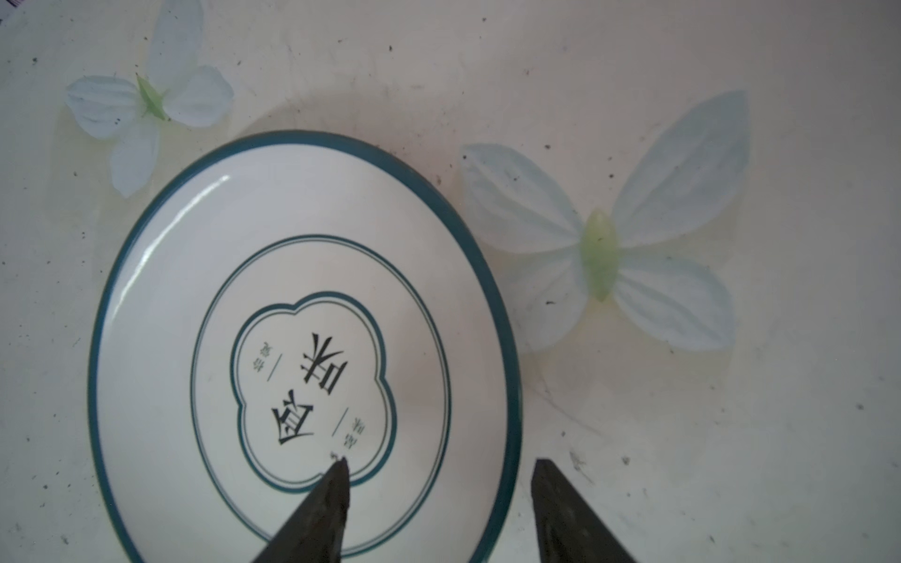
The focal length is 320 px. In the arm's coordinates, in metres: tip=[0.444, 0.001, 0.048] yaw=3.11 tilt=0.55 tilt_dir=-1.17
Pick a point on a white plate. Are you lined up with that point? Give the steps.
White plate: pixel (301, 331)
Going straight down, the gripper lands at: (455, 442)
Error right in the image ≈ -0.068 m
Error up in the image ≈ 0.038 m
Image right, in the arm's axes = (cos(yaw), sin(yaw)) = (cos(3.11), sin(3.11)) = (-1.000, 0.032)
Image up, in the arm's axes = (-sin(yaw), cos(yaw)) = (-0.032, -1.000)
Move = error right × image right + error up × image up = -0.068 × (-1.000, 0.032) + 0.038 × (-0.032, -1.000) = (0.067, -0.040) m
Target = tip + move = (0.444, 0.001) + (0.067, -0.040) = (0.511, -0.039) m
Distance to move = √(0.067² + (-0.040)²) = 0.078 m
Lined up (within 0.02 m)? 0.078 ≥ 0.02, so no
